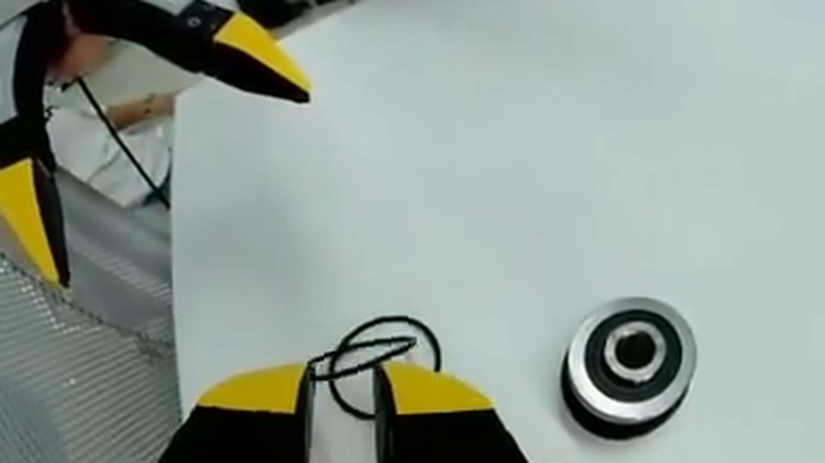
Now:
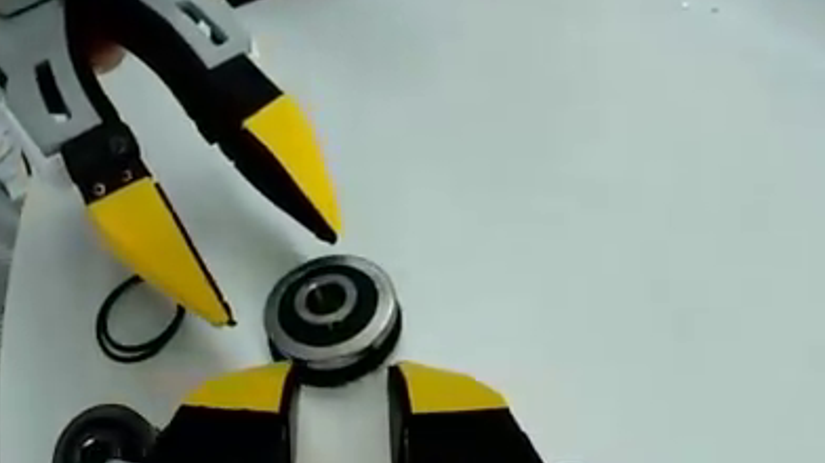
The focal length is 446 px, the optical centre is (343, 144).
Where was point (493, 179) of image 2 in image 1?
[720, 192]
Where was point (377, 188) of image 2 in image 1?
[616, 206]
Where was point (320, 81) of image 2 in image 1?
[503, 82]
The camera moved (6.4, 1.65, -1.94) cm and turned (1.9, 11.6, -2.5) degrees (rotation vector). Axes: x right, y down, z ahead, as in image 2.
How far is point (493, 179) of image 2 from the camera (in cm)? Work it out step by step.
Same point in image 1: (720, 192)
Lens distortion: too large to triangulate
Depth by eye ~ 19.0 cm
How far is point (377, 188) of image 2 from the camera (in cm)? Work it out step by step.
Same point in image 1: (616, 206)
Lens distortion: too large to triangulate
Depth by eye ~ 20.1 cm
